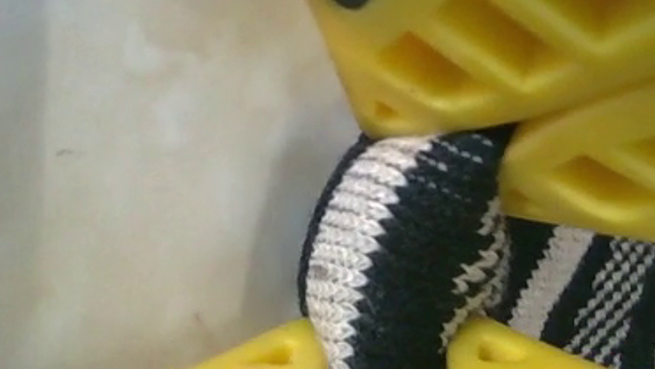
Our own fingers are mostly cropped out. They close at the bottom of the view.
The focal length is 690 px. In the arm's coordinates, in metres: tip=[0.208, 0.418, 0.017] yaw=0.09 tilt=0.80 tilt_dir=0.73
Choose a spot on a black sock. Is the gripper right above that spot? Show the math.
Black sock: pixel (397, 264)
Where the gripper would land: (331, 336)
Offset right in the picture ≈ -0.010 m, after correcting for the viewing angle (in raw pixels, the point is right of the landing spot)
Offset up in the picture ≈ 0.017 m
Picture right, in the arm's axes = (cos(yaw), sin(yaw)) = (cos(0.09), sin(0.09)) = (0.996, 0.090)
Picture up, in the arm's axes = (-sin(yaw), cos(yaw)) = (-0.090, 0.996)
Move = offset right × picture right + offset up × picture up = -0.010 × (0.996, 0.090) + 0.017 × (-0.090, 0.996) = (-0.011, 0.016) m
Target = tip + move = (0.208, 0.418) + (-0.011, 0.016) = (0.197, 0.434) m
Length of the move = √((-0.011)² + 0.016²) = 0.019 m
Lined up (within 0.02 m)? 0.019 < 0.02, so yes
